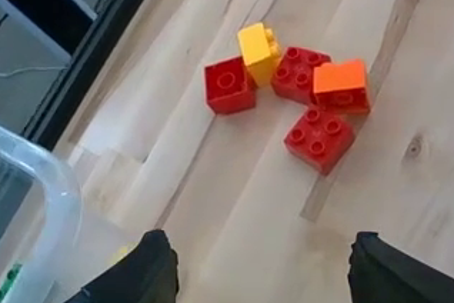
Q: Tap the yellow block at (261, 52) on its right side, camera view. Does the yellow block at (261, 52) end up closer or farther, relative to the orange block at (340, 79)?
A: Farther
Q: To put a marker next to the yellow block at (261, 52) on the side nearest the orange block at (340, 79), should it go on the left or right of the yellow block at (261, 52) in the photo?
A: Right
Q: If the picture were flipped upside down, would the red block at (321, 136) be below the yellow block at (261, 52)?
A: No
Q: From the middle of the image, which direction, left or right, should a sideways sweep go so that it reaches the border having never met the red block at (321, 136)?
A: Left
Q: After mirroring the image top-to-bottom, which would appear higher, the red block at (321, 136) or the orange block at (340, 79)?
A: The red block
